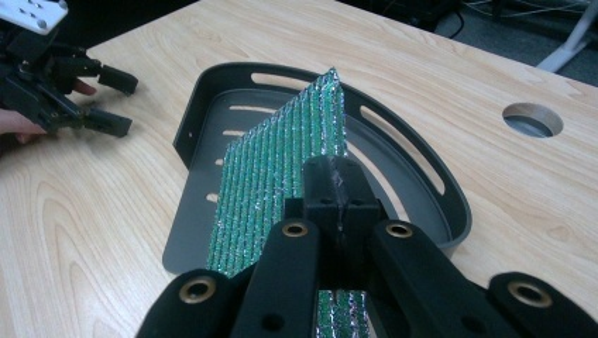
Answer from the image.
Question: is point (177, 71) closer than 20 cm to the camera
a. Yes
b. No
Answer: b

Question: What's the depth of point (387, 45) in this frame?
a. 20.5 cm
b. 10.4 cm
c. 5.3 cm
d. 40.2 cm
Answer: d

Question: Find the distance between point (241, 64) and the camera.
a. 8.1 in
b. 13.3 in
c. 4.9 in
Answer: b

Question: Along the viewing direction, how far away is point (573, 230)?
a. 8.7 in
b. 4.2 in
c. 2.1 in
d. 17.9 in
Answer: a

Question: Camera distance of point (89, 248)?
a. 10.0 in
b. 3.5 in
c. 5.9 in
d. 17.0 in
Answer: a

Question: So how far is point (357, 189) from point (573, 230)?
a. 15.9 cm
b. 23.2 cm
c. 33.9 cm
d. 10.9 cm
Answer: b

